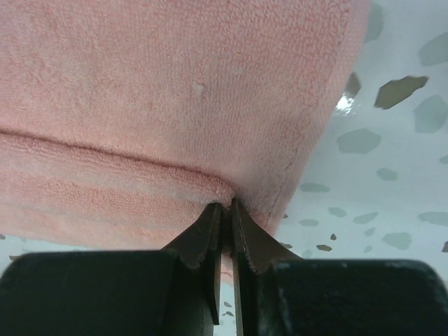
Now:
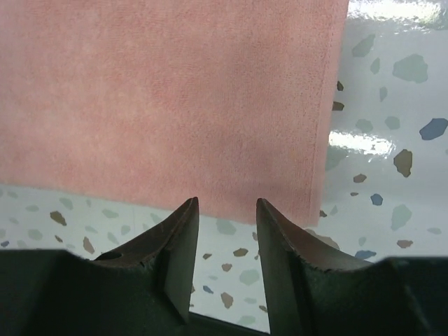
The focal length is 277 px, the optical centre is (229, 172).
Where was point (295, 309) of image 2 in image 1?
on the gripper
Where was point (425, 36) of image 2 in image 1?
[418, 224]
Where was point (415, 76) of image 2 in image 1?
[399, 245]
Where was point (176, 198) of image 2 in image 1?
hidden
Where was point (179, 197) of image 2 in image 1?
hidden
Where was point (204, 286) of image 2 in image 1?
hidden
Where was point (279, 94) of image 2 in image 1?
hidden
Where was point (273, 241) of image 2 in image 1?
on the gripper
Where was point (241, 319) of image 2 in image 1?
out of view
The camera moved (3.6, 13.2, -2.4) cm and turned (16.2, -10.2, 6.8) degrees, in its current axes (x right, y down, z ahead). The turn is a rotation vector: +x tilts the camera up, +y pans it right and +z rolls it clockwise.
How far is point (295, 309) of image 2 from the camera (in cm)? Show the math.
Same point in image 1: it moves with the camera, so can't triangulate
Estimated depth ≈ 6.3 cm
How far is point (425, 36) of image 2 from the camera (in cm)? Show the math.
Same point in image 1: (418, 224)
Lens distortion: small
Corrected for the turn = (418, 224) rotated by (-16.2, 10.2, -6.8) degrees = (538, 295)
Disparity in y = 295 - 36 = 259 px
Pixels from centre = 295 - 172 = 123 px
Depth = (focal length × move down - pixels from centre × move ahead) / disparity = (277 × 13.2 - 123 × (-2.4)) / 259 = (3656.4 - (-295.2)) / 259 = 3951.6 / 259 = 15.3 cm
